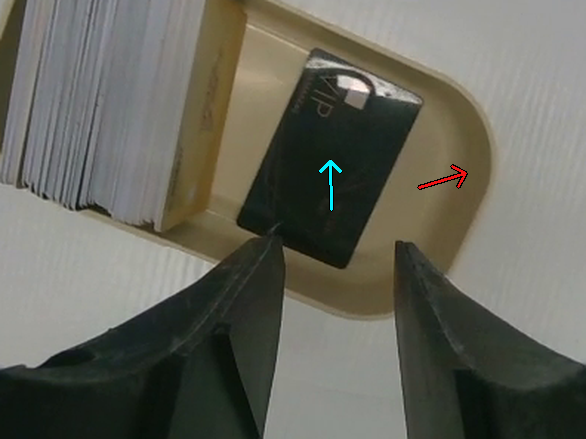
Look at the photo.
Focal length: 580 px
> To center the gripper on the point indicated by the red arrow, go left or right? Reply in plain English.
To reach the point indicated by the red arrow, the hand has to go right.
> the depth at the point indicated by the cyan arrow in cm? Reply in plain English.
The depth of the point indicated by the cyan arrow is 25.8 cm.
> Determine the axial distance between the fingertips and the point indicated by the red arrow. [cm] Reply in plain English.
Only counting the approach direction, the point indicated by the red arrow is forward of the fingertip plane by 8.7 cm.
